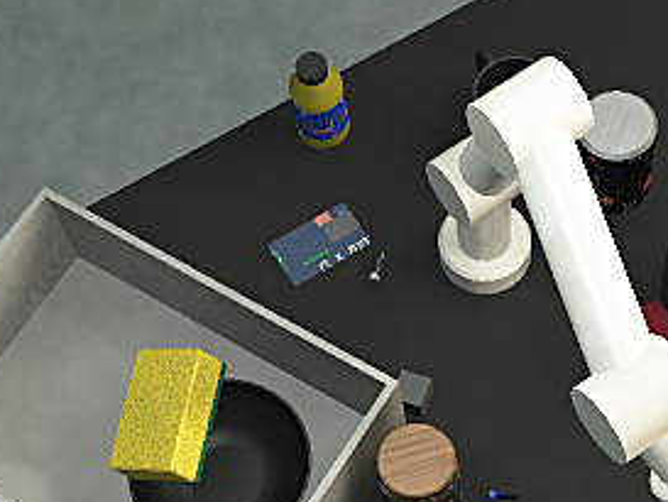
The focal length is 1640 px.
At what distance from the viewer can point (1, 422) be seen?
5.019 ft

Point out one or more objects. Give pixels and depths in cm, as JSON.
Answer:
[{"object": "can", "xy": [620, 150], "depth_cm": 147.1}]

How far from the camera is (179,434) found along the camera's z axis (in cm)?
139.0

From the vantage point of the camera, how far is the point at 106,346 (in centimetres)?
155.5

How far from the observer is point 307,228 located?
5.227 ft

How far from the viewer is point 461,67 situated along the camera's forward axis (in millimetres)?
1662

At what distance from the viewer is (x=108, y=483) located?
149.0 cm
